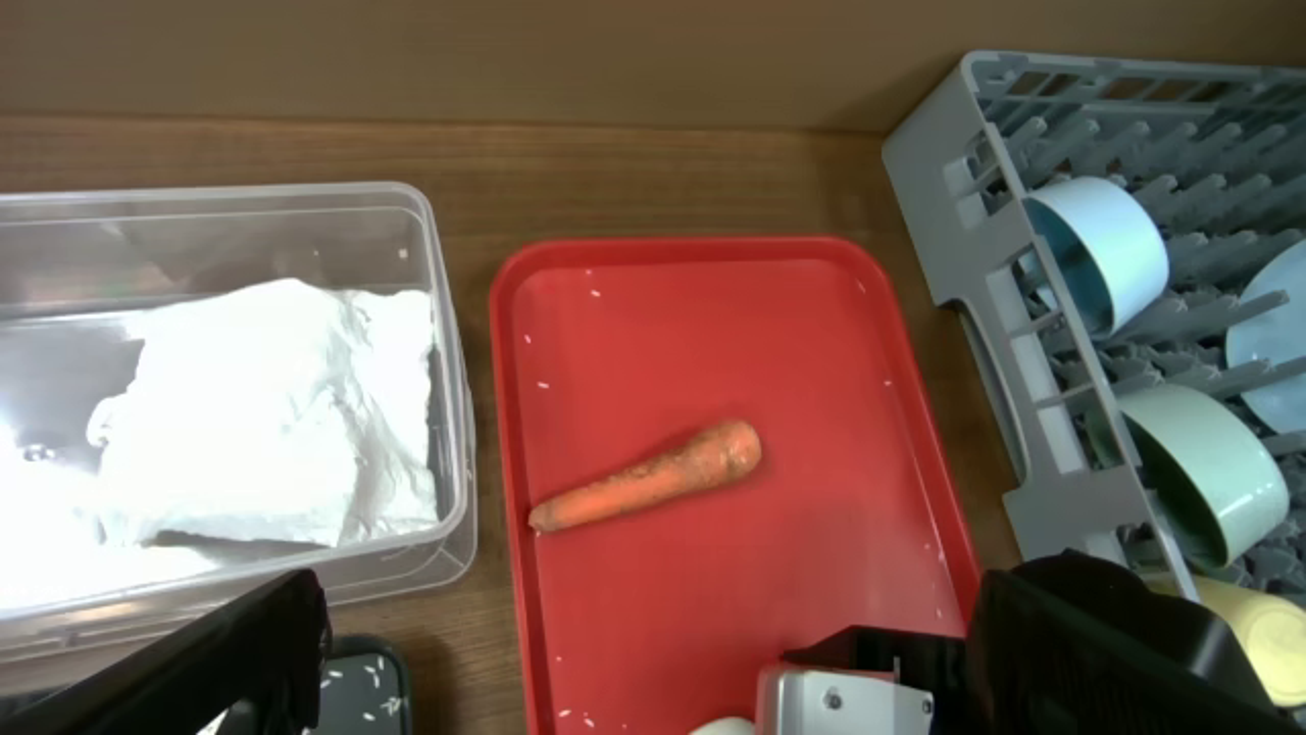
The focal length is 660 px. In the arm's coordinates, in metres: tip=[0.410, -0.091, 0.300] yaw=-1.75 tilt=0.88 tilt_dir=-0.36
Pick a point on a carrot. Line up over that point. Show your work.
Carrot: pixel (719, 458)
Going straight down, the gripper lands at: (536, 639)
Gap right in the picture ~ 0.100 m
Gap up in the picture ~ 0.101 m
Picture right, in the arm's axes = (cos(yaw), sin(yaw)) = (cos(-1.75), sin(-1.75)) = (-0.178, -0.984)
Picture up, in the arm's axes = (-sin(yaw), cos(yaw)) = (0.984, -0.178)
Move = gap right * picture right + gap up * picture up = 0.100 * (-0.178, -0.984) + 0.101 * (0.984, -0.178) = (0.082, -0.116) m
Goal = tip + move = (0.410, -0.091) + (0.082, -0.116) = (0.492, -0.207) m
Distance to move = sqrt(0.082**2 + (-0.116)**2) = 0.142 m
Already lined up (within 0.02 m)? 0.142 >= 0.02, so no
